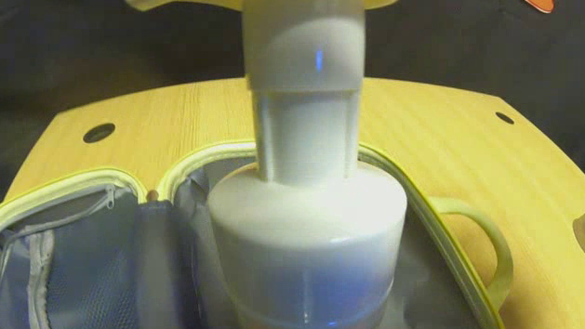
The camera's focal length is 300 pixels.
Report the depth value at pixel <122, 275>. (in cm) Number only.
20.2

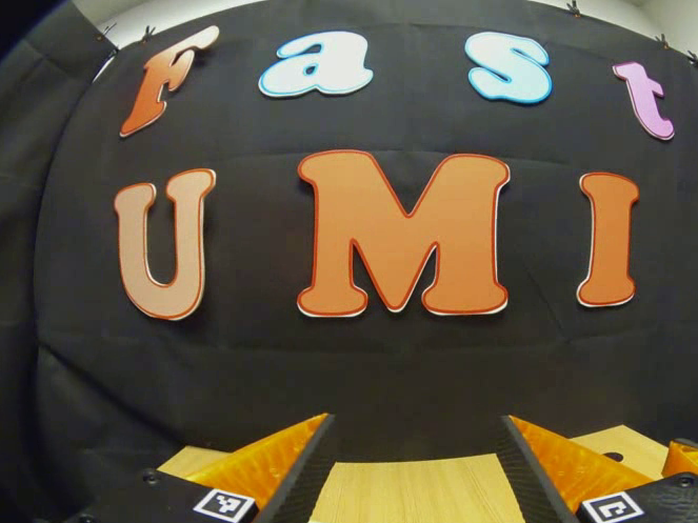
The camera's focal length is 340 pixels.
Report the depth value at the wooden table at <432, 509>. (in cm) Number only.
43.9

